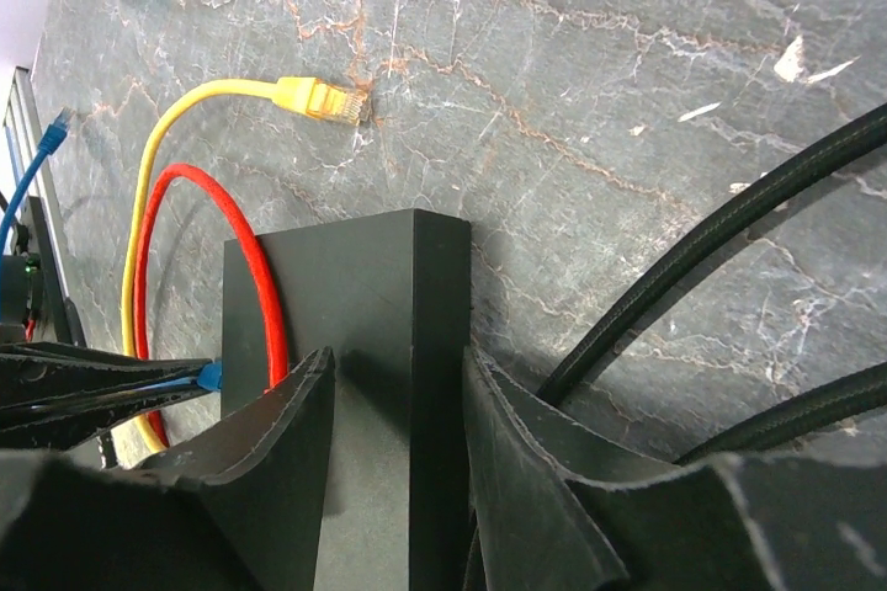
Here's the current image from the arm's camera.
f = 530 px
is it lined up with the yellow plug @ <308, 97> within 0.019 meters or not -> no
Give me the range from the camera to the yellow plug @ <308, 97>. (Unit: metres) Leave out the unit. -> 0.193
